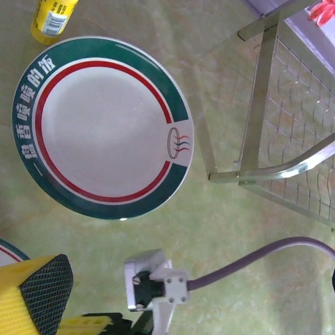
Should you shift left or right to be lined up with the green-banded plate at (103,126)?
I'm going with left.
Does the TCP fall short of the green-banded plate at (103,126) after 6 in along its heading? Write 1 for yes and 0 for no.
1
